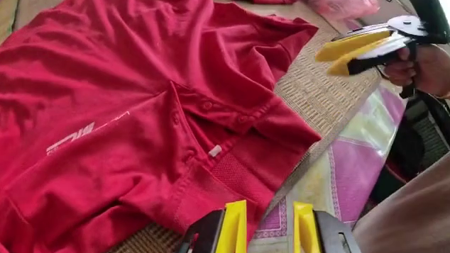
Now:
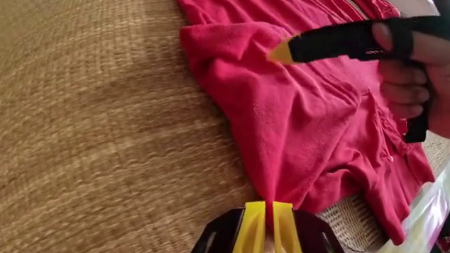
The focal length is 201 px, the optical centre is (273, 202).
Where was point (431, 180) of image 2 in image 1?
[313, 139]
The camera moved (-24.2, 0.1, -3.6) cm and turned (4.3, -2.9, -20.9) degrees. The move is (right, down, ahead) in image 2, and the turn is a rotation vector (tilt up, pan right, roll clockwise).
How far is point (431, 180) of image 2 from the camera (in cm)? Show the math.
Match in image 1: (313, 139)
Lens distortion: too large to triangulate
Depth by eye ≈ 36.8 cm
